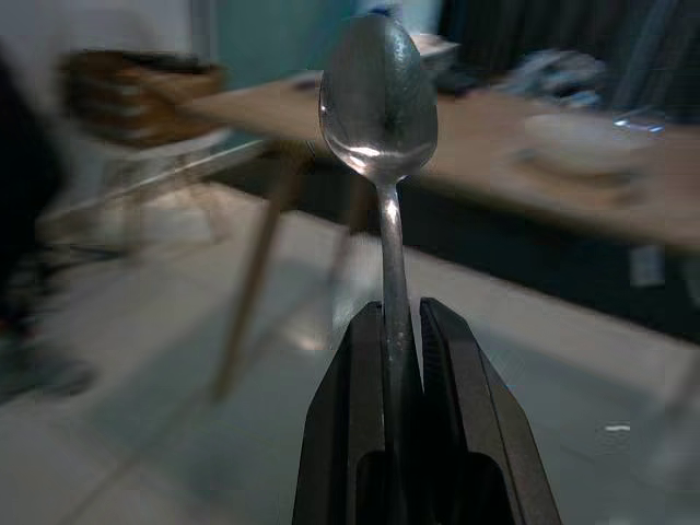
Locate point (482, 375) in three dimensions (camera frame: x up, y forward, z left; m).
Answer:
(-0.020, 0.076, -0.023)

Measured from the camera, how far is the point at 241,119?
0.789m

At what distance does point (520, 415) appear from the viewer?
0.238 feet

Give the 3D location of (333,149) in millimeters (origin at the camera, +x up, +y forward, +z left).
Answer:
(34, 141, 5)

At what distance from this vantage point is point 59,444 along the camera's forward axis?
0.910 m

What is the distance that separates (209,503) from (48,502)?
294 mm

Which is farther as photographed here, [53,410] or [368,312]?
[53,410]

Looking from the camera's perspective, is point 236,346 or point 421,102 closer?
point 421,102

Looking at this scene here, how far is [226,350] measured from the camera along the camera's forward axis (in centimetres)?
96.0

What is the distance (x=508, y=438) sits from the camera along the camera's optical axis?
67mm

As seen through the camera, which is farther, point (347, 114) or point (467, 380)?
point (347, 114)

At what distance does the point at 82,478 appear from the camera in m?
0.867

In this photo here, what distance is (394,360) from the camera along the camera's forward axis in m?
0.088

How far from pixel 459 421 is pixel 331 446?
2.0cm

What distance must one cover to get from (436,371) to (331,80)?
9.8cm

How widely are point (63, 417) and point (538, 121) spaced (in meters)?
1.189

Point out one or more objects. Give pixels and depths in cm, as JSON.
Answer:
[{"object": "spoon", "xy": [378, 102], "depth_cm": 13.7}]

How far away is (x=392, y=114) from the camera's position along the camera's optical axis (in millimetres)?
138
